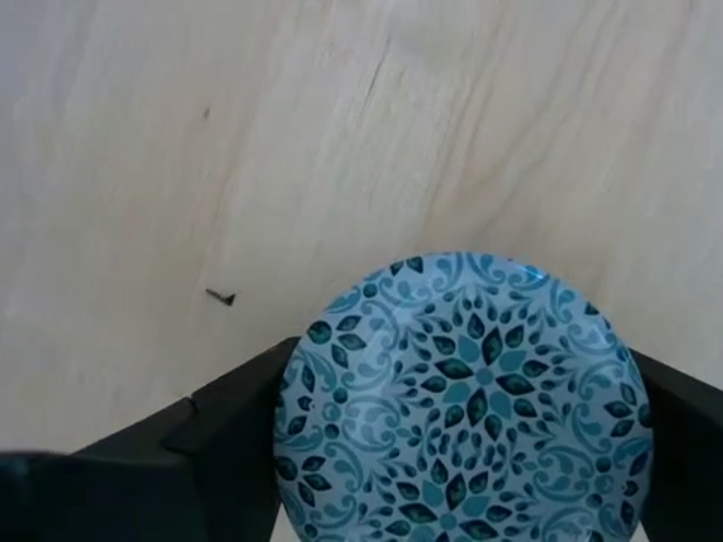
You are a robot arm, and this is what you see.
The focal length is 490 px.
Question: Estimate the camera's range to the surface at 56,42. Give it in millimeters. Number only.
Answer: 132

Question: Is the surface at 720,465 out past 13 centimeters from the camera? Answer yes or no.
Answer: No.

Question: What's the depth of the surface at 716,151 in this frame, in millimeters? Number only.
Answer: 108

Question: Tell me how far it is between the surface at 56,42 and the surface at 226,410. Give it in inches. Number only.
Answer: 4.5

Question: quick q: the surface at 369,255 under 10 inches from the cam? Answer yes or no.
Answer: Yes.

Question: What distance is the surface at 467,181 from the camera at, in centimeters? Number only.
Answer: 11.7

